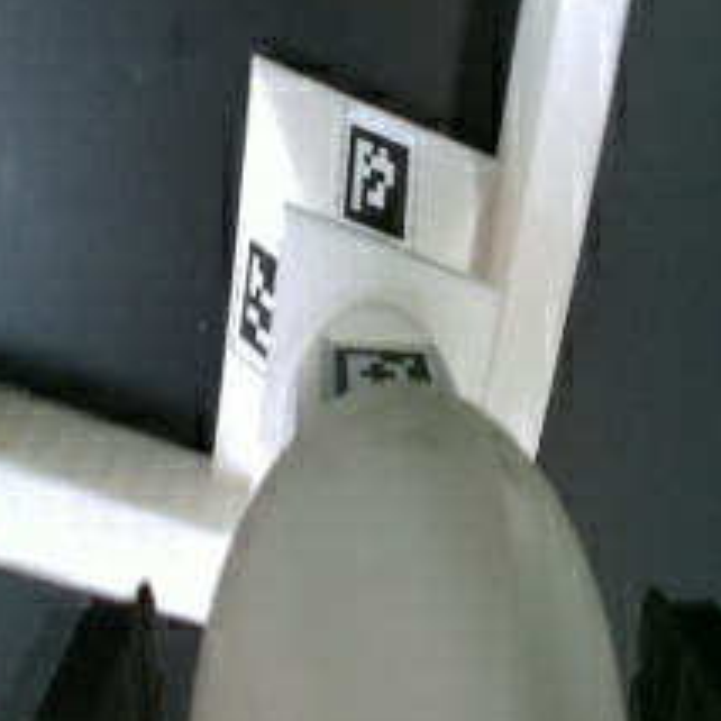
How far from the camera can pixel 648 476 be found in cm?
22.3

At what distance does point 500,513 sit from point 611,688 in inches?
0.82

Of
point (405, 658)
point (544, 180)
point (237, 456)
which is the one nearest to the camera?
point (405, 658)

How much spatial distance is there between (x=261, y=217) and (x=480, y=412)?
0.115 meters

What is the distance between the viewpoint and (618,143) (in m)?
0.195

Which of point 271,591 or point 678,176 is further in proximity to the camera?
point 678,176

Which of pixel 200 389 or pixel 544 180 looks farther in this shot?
pixel 200 389

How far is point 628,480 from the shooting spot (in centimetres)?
22.2

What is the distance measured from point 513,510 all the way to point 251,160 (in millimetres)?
130

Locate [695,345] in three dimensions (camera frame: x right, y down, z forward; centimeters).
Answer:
(13.4, -0.3, 21.3)

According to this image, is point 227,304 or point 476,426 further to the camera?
point 227,304

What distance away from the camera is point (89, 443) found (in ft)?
0.608

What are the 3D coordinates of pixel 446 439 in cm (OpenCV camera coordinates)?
(1.1, 0.6, 6.7)

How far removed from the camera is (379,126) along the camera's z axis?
175 millimetres

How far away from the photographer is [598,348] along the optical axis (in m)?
0.209

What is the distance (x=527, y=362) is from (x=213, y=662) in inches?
5.11

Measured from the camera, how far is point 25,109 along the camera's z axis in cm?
17.5

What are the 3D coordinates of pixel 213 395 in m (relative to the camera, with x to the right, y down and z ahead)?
(-0.055, 0.007, 0.198)

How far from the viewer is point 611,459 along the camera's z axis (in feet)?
0.720

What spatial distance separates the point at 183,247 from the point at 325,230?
0.081 metres

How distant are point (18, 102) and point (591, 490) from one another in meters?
0.226

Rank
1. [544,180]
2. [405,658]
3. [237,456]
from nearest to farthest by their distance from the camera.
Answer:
1. [405,658]
2. [544,180]
3. [237,456]

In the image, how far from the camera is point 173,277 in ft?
0.620
